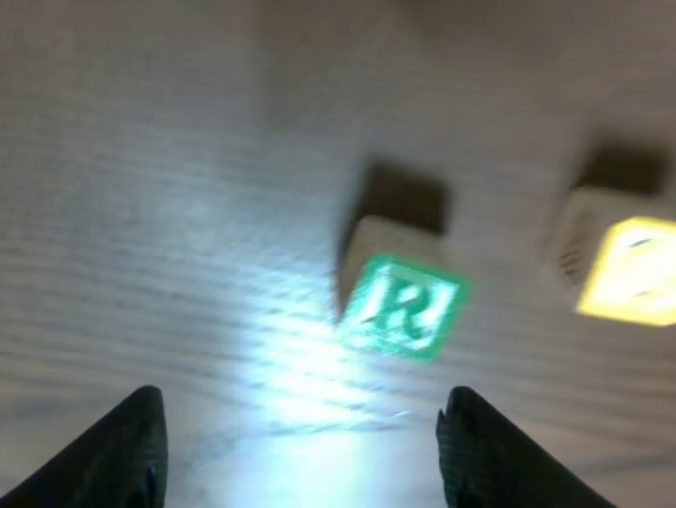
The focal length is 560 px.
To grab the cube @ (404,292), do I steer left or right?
right
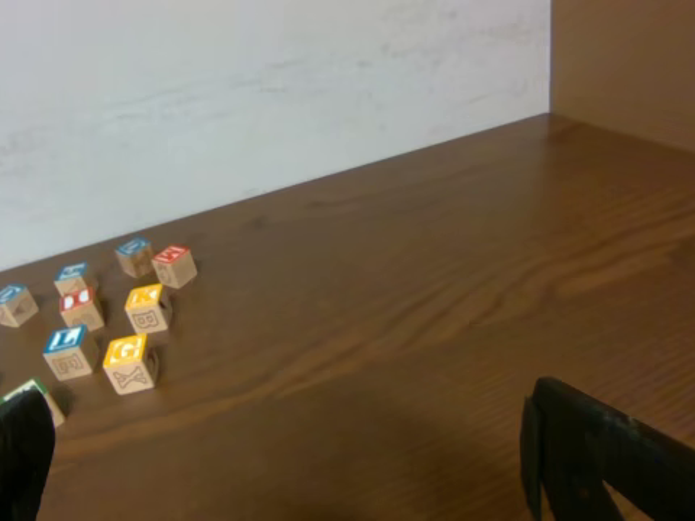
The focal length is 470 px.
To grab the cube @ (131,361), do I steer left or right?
left
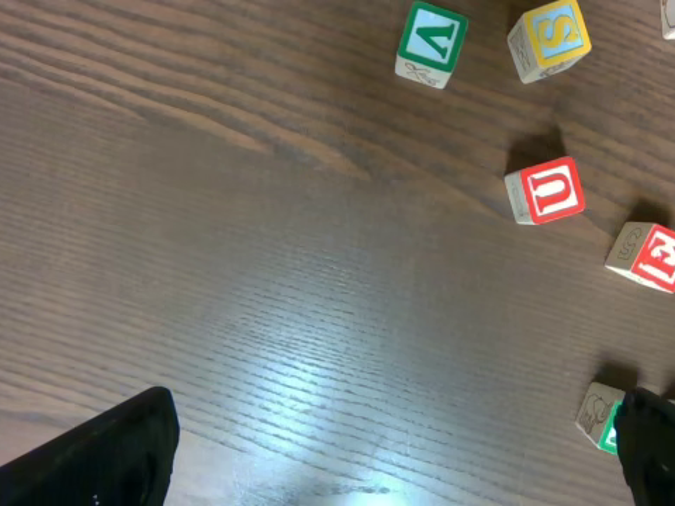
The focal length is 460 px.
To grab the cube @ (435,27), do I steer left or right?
right
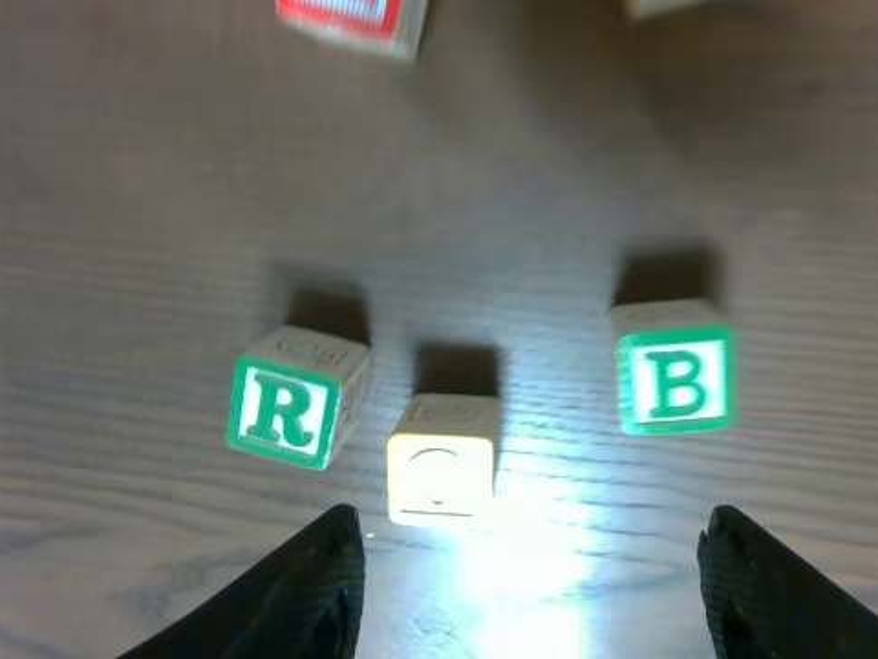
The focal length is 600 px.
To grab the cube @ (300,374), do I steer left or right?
left
